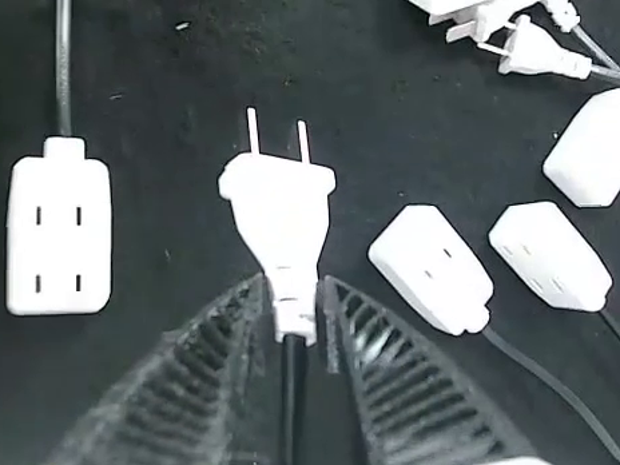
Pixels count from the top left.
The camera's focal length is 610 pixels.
- How far does the camera sit from the spot at pixel (515, 82), in inches?
= 10.6
- what's the real distance the spot at pixel (253, 55) to the white two-prong plug @ (279, 207)
Give it in inches.
= 5.0
- How much further away from here is the spot at pixel (253, 55) than the white two-prong plug @ (279, 207), in inches?
= 4.3
- Work out how far the spot at pixel (481, 146) is from the camera's viewpoint. Give it in inches.
= 10.4
- Camera-to-spot at pixel (78, 412) range, in inches?
= 8.6
- Which one is more distant from the lens: the spot at pixel (501, 255) or the spot at pixel (405, 360)?
= spot at pixel (501, 255)
- How far does the spot at pixel (110, 409) lie from the point of view of this shot, in inches?
= 3.6
